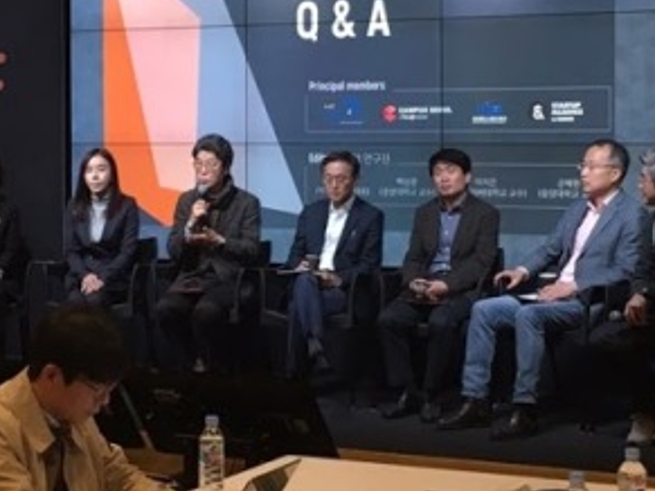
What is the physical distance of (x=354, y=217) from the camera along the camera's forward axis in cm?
829

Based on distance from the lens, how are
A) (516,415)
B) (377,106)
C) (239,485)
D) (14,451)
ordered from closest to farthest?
(14,451) < (239,485) < (516,415) < (377,106)

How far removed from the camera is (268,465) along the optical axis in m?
4.36

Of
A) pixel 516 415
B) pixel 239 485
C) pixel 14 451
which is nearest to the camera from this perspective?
pixel 14 451

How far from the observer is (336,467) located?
172 inches

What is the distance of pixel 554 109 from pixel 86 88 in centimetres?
282

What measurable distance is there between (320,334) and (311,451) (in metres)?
3.82

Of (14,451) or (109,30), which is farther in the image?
(109,30)

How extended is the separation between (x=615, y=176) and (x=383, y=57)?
1.87 meters

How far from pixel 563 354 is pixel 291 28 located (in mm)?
2352

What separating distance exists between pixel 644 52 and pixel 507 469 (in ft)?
9.60

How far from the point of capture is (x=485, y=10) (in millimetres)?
8786

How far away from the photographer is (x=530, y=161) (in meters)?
8.72

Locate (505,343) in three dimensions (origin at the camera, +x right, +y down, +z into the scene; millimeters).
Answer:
(870, 479, 8287)

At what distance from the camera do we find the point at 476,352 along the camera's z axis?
7.68 metres

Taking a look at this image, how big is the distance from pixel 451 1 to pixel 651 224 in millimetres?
2022

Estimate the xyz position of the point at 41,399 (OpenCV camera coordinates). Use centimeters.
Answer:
(-59, 32, 345)

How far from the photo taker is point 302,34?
922 centimetres

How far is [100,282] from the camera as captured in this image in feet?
27.7

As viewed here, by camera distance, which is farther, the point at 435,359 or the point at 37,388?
the point at 435,359

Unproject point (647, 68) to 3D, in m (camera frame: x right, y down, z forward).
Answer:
(1.59, -0.88, 8.43)

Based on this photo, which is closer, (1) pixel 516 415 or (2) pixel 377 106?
(1) pixel 516 415

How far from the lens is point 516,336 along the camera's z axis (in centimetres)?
770
